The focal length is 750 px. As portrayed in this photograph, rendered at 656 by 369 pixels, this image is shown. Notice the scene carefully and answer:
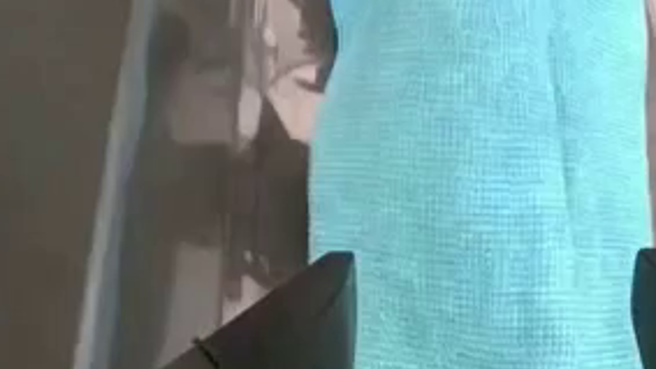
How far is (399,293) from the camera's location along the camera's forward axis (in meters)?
0.180

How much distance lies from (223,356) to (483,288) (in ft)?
0.362

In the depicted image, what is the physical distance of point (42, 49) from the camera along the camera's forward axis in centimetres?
25.5

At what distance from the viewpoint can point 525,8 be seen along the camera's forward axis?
188mm

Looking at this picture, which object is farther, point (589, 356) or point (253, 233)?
point (253, 233)

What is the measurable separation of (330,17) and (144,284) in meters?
0.107

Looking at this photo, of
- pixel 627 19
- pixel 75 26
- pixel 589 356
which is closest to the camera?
pixel 589 356

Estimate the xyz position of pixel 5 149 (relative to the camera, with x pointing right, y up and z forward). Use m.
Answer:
(-0.097, 0.011, 0.241)

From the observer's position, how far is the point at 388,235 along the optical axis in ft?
0.601

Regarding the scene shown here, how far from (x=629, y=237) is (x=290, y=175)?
0.103m

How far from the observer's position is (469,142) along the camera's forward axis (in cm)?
17.9

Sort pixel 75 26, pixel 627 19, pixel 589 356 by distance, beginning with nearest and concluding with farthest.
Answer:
pixel 589 356, pixel 627 19, pixel 75 26

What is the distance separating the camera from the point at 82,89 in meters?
0.249

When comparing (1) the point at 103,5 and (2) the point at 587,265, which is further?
(1) the point at 103,5

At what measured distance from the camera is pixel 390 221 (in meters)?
0.184

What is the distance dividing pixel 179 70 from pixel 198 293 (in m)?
0.075

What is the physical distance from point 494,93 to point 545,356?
0.064 m

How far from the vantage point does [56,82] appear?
25.0cm

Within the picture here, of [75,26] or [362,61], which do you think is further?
[75,26]

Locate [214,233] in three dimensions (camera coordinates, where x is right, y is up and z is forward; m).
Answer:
(-0.033, -0.014, 0.229)

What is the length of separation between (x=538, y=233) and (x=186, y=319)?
0.103m

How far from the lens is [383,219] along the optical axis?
0.185 meters

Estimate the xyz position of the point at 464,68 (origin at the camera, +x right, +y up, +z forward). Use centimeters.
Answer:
(3.4, 2.9, 18.3)
